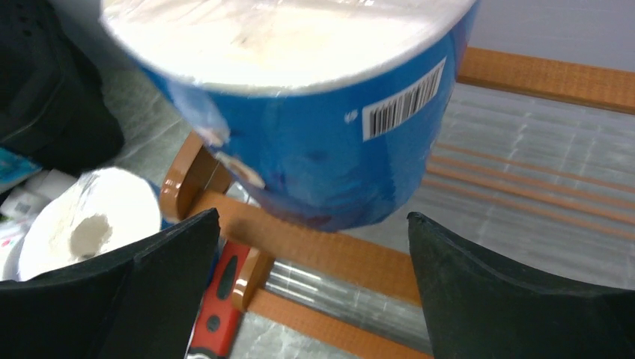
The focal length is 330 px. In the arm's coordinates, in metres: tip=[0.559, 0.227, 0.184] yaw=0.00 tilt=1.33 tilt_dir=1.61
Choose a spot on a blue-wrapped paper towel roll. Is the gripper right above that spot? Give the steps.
Blue-wrapped paper towel roll: pixel (307, 82)
Where the gripper would land: (310, 218)
Gap right in the image ≈ 0.018 m
Gap up in the image ≈ -0.002 m
Image right, in the arm's axes = (cos(yaw), sin(yaw)) = (cos(0.00), sin(0.00)) = (1.000, 0.000)
Image up, in the arm's axes = (-sin(yaw), cos(yaw)) = (0.000, 1.000)
Move = gap right · image right + gap up · image up = 0.018 · (1.000, 0.000) + (-0.002) · (0.000, 1.000) = (0.018, -0.002) m
Target = tip + move = (0.559, 0.227) + (0.018, -0.002) = (0.577, 0.225) m
Distance to move = √(0.018² + (-0.002)²) = 0.018 m
Lined up (within 0.02 m)? 0.018 < 0.02, so yes
